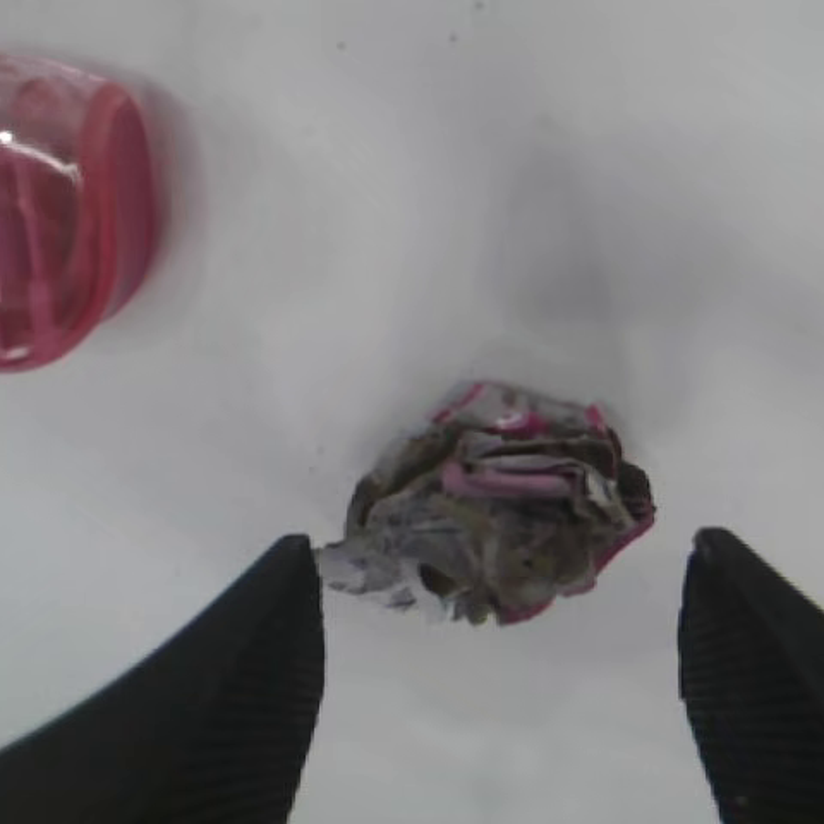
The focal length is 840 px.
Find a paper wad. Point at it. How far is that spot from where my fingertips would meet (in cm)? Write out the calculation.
Where the fingertips would meet: pixel (496, 555), depth: about 12.1 cm
Paper wad: pixel (490, 500), depth: about 12.3 cm
Forward = object depth - fingertip depth = 12.3 - 12.1 = 0.2 cm
Right of the fingertips: about -0.1 cm
Down from the fingertips: about -0.8 cm
Distance = sqrt(forward^2 + right^2 + down^2) = sqrt(0.2^2 + (-0.1)^2 + (-0.8)^2) = 0.8 cm
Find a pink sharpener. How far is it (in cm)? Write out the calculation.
Pixel: (40, 208)
Edges: (57, 62), (57, 357)
Size in pixels = 357 - 62 = 295 px
Physical size: about 3.8 cm
Depth = focal length * physical size / size in pixels = 840 * 3.8 / 295 = 10.8 cm
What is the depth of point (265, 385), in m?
0.137
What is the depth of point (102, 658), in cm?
15.8
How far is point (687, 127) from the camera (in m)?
0.122
